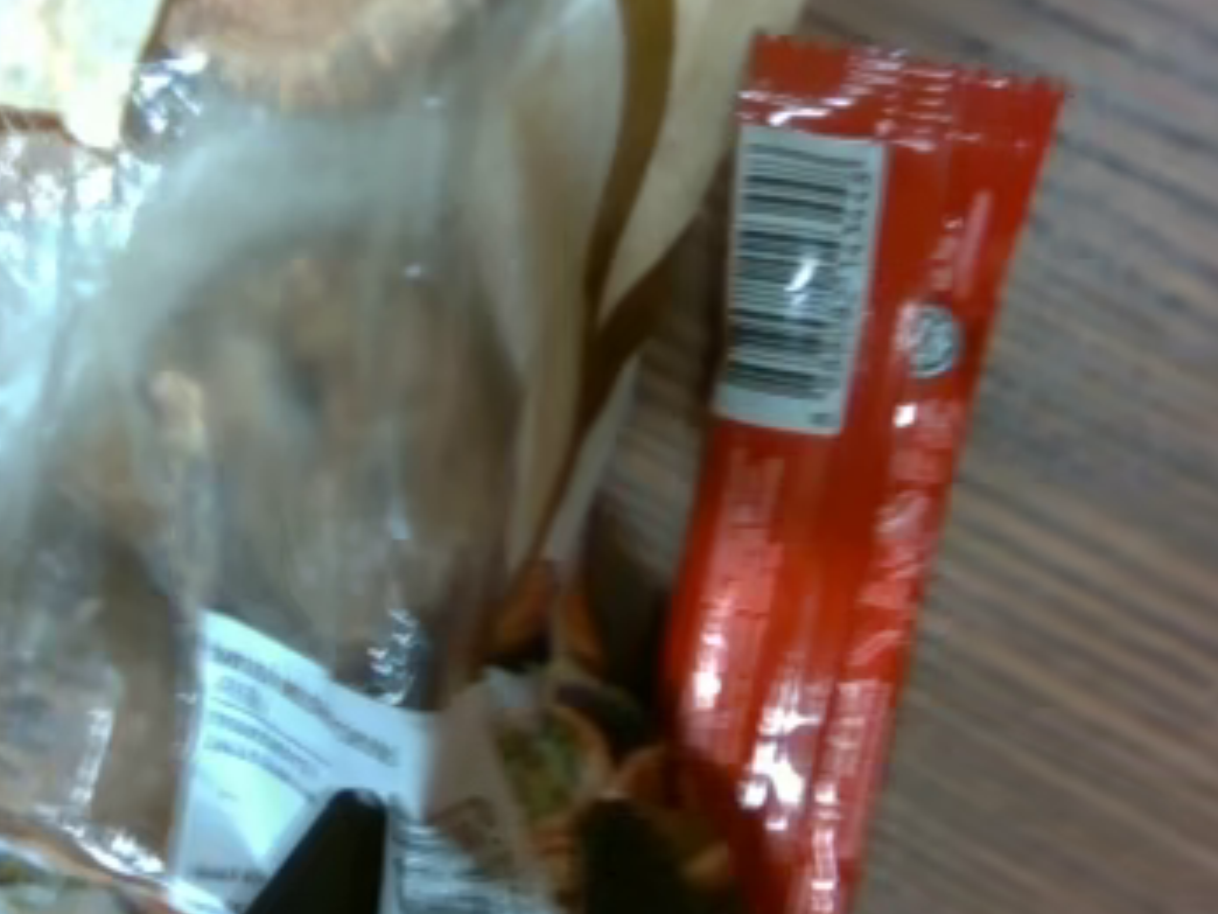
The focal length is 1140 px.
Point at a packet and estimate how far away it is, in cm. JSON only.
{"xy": [890, 141], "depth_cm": 12.3}
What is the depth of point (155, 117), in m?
0.127
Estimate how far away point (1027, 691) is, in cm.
13.8
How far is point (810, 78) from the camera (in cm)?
12.3
